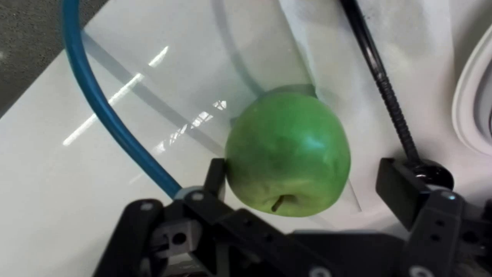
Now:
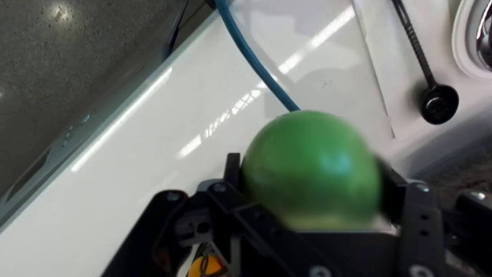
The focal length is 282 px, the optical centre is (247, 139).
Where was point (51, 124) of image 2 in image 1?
hidden
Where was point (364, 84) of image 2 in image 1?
hidden
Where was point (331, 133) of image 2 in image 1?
moved
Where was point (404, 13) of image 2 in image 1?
[376, 61]
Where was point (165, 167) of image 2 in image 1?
[45, 226]
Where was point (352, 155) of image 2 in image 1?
moved
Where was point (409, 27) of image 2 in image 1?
[384, 83]
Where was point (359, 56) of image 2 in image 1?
hidden
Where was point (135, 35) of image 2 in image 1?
hidden
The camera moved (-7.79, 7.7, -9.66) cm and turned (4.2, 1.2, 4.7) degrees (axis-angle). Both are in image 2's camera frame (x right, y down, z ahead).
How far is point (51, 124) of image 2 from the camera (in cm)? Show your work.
In image 1: hidden, so can't triangulate
Estimated depth ≈ 125.6 cm
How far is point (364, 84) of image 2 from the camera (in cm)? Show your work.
In image 1: hidden, so can't triangulate
Estimated depth ≈ 30.3 cm
